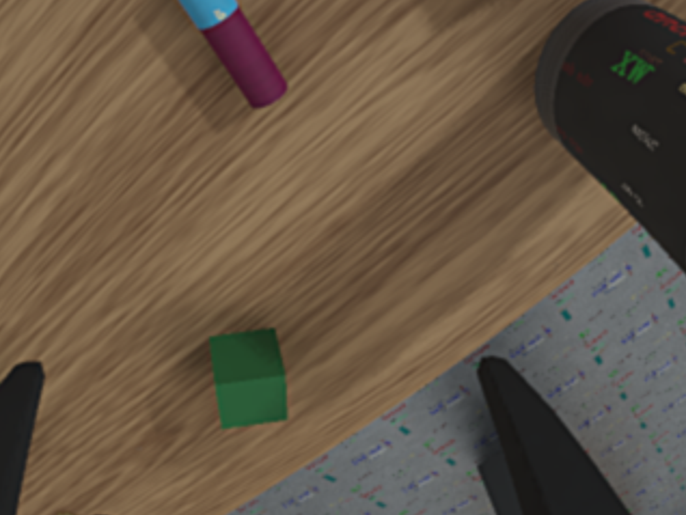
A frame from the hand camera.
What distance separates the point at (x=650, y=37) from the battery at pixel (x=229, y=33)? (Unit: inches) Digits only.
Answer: 5.3
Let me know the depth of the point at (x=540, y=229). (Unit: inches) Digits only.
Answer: 11.2
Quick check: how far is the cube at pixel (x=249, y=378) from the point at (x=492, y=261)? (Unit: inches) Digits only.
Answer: 4.6
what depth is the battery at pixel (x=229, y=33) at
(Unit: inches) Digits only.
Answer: 7.4
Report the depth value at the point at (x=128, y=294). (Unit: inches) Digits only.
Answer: 9.9
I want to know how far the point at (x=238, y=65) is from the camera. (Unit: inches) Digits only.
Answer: 7.6
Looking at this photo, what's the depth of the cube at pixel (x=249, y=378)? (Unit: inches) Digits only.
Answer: 10.1
